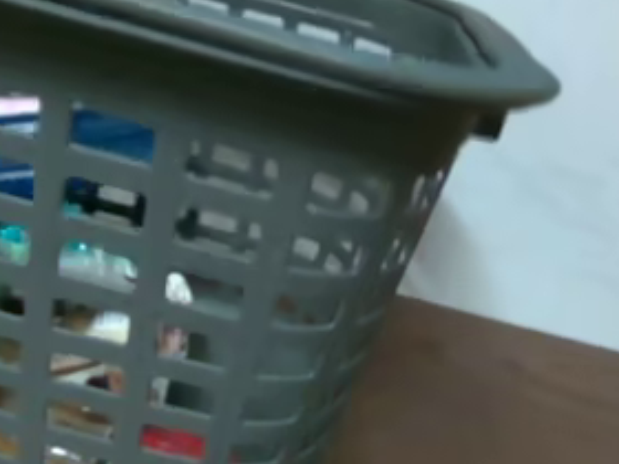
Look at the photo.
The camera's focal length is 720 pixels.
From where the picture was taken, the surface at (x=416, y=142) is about 0.205 m away.
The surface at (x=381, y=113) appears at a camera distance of 0.196 m.
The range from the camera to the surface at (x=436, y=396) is 0.540 m.
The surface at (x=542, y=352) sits 0.633 m from the camera.
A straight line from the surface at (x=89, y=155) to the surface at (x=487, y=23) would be 0.215 m long.
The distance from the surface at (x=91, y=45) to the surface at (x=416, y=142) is 0.094 m.
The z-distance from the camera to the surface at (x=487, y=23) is 0.344 m.
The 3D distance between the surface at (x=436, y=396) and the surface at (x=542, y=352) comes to 0.145 m.
